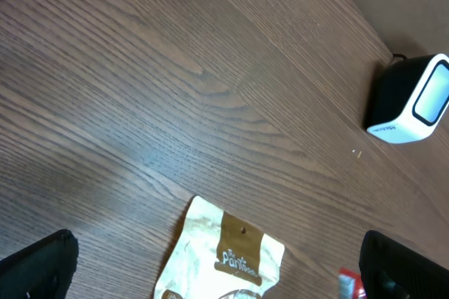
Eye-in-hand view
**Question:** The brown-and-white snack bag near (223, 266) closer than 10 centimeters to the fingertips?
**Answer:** No

